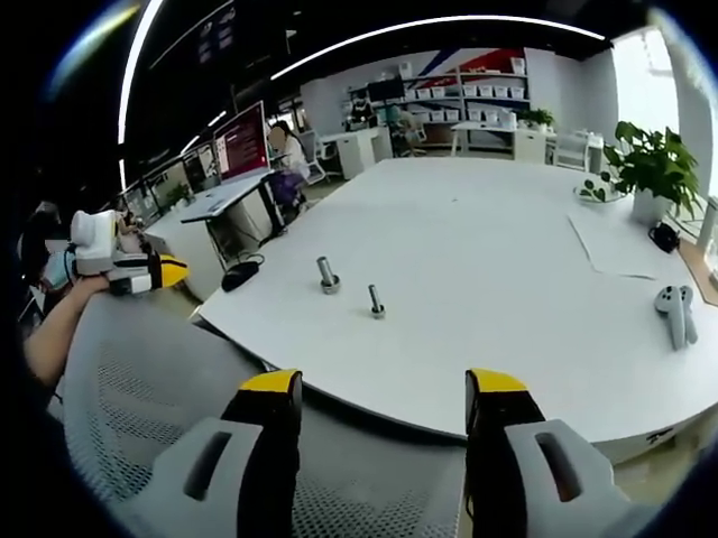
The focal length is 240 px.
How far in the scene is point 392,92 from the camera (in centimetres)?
319.1

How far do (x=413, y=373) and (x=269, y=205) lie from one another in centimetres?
88.2

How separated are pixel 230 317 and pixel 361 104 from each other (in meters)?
5.173

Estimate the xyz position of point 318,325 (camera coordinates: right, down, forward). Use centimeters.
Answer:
(-9.2, 9.1, 36.2)

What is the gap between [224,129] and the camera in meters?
0.665

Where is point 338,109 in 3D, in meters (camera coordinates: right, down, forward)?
(-0.926, -3.964, 4.856)

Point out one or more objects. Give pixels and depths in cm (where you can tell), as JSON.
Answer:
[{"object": "mesh chair", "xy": [135, 370]}, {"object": "stud", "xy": [327, 274], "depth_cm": 40.3}]

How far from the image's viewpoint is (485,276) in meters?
0.375

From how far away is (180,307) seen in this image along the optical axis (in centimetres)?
186.7

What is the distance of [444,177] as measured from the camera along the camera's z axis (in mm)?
822

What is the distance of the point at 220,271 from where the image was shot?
1878 mm

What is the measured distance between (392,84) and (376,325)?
4246mm

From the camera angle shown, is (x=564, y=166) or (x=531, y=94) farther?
(x=531, y=94)

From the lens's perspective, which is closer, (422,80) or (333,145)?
(333,145)

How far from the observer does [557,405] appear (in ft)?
0.582

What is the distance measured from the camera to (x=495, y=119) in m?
2.585

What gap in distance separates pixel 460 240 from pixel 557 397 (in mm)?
360

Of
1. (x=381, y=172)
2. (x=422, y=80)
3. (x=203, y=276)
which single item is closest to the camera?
(x=381, y=172)
